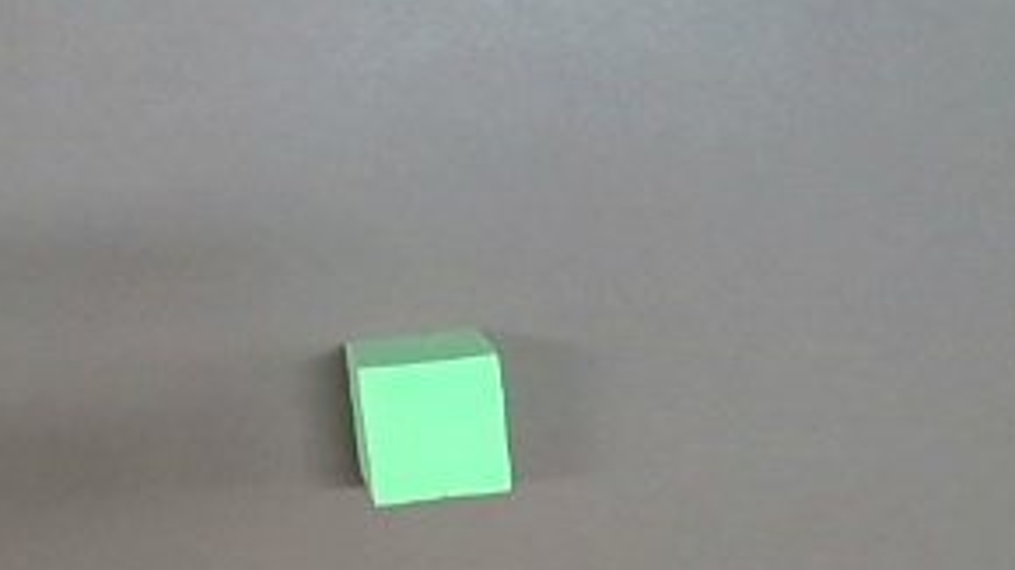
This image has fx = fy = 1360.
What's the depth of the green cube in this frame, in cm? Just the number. 56.4
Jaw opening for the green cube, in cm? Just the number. 6.1
